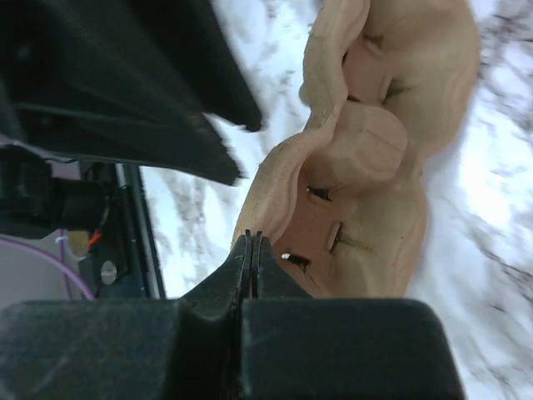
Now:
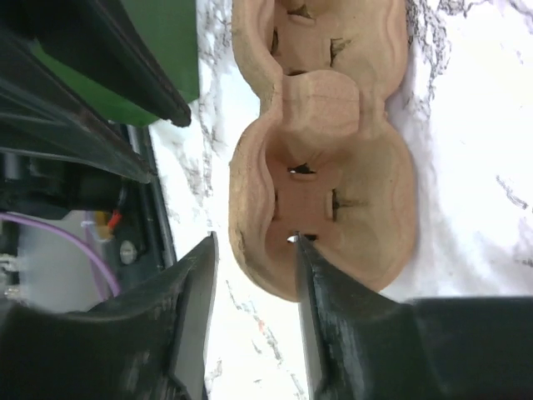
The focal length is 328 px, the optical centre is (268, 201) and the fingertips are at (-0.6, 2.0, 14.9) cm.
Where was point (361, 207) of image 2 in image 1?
[363, 251]
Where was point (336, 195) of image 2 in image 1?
[342, 229]
